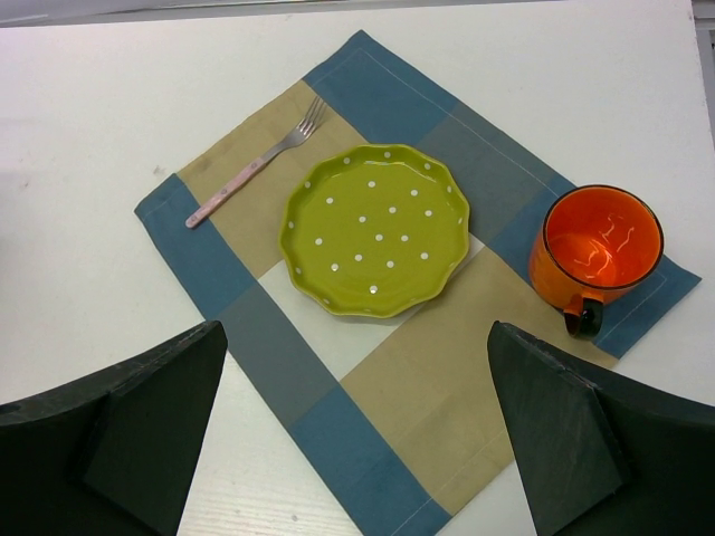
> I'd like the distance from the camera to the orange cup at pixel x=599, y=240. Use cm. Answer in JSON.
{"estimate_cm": 40.4}
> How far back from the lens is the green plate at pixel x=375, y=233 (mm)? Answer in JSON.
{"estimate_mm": 455}
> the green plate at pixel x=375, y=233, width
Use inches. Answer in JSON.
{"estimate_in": 7.4}
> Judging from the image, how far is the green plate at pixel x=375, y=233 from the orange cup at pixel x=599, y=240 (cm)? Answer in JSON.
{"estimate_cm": 21.1}
